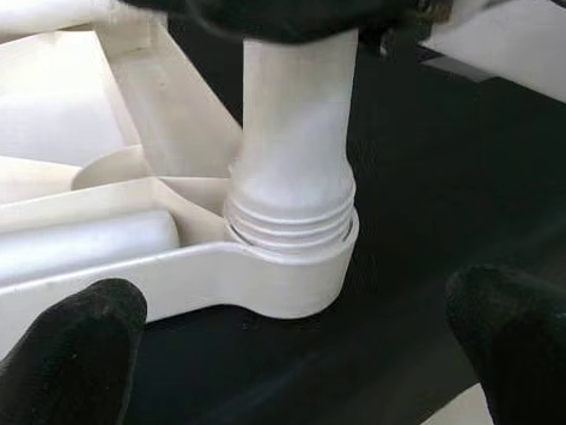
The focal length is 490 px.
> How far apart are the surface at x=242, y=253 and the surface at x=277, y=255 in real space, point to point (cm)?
1.3 centimeters
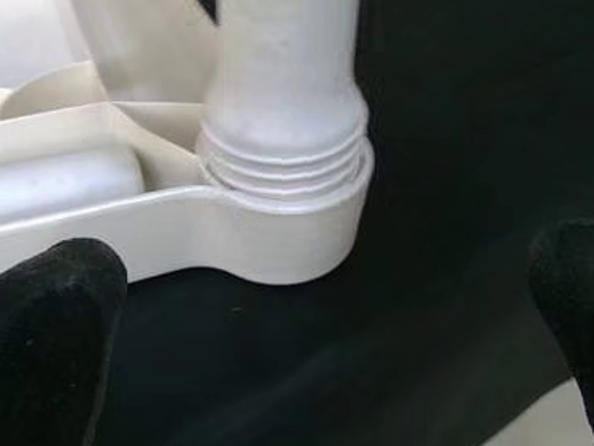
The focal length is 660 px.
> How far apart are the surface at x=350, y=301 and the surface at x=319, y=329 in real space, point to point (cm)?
1.4 centimeters
